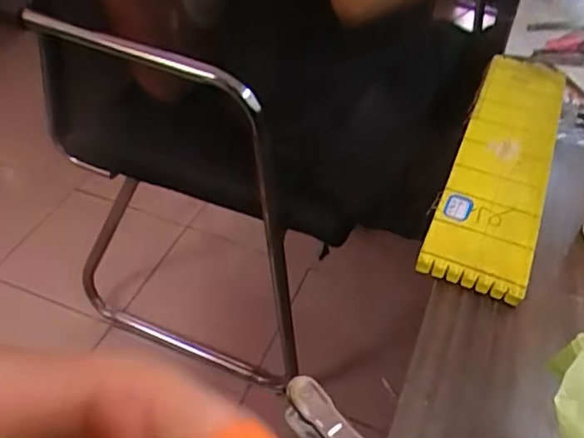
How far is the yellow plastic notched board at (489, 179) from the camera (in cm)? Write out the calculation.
Edges: (548, 66), (467, 288)
Actual size: about 22.6 cm
Size in pixels = sqrt((548 - 467)^2 + (288 - 66)^2) = 236 px
Focal length: about 610 px
Distance from the camera = focal length * actual size / size in pixels = 610 * 22.6 / 236 = 58.4 cm
